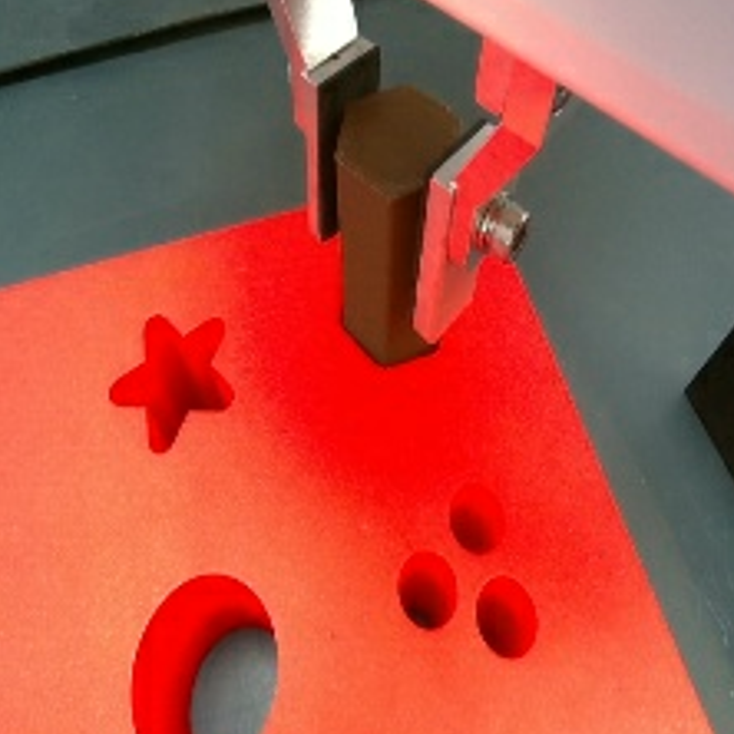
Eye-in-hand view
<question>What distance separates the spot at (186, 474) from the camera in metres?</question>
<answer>0.145 meters</answer>
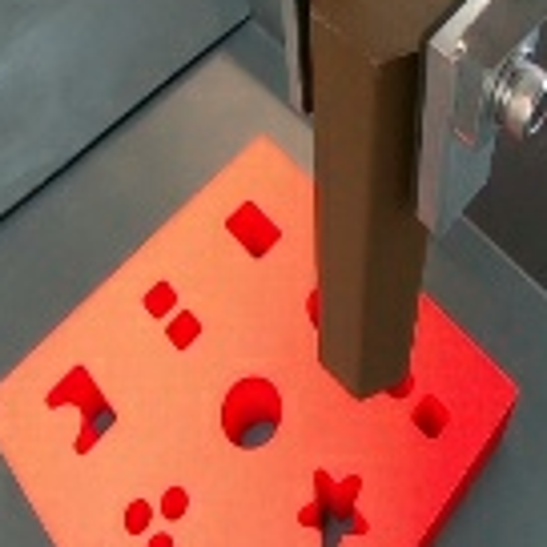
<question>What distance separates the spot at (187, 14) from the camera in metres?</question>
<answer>0.569 meters</answer>
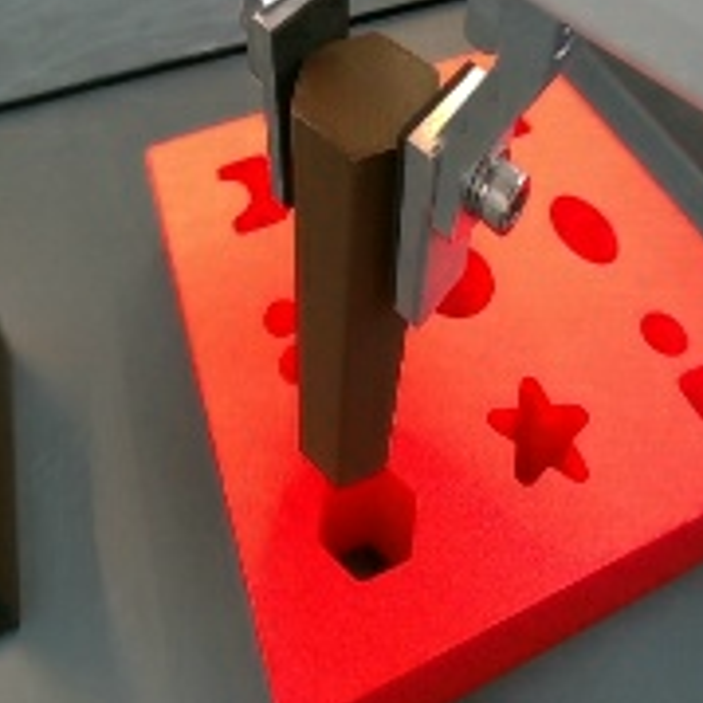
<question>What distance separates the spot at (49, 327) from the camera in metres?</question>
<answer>0.314 meters</answer>
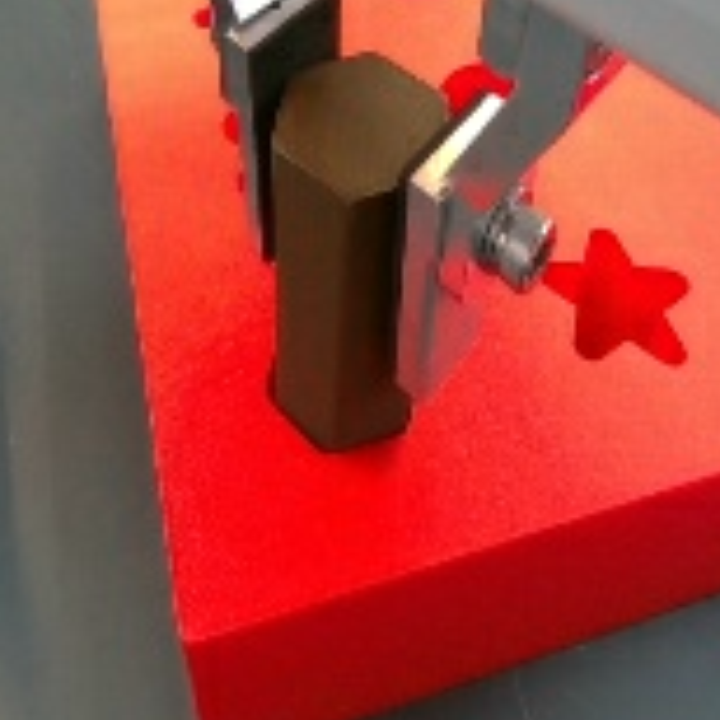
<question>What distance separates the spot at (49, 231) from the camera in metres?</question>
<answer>0.260 meters</answer>
